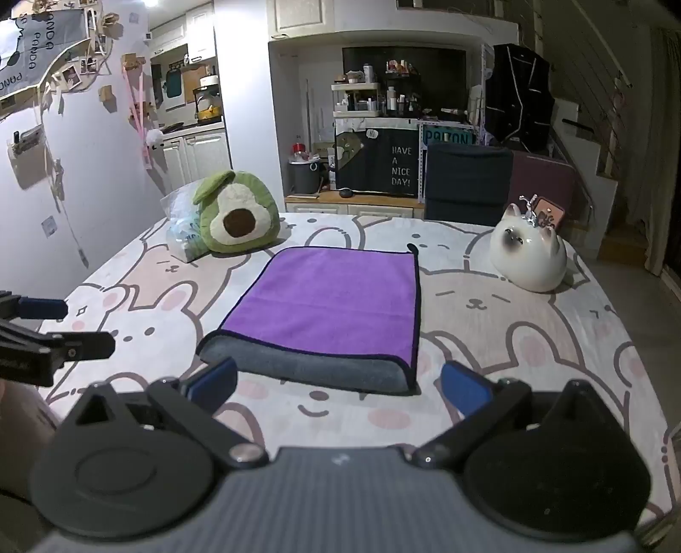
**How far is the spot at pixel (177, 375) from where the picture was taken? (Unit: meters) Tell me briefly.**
Estimated at 0.39 meters.

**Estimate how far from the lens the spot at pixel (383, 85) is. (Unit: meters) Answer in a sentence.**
The depth is 1.90 meters.

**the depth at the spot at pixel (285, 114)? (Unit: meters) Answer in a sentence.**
That's 2.12 meters.

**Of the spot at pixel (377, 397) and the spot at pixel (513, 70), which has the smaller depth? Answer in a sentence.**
The spot at pixel (377, 397) is nearer the lens.

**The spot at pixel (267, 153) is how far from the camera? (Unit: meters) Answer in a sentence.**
The spot at pixel (267, 153) sits about 2.17 meters away.

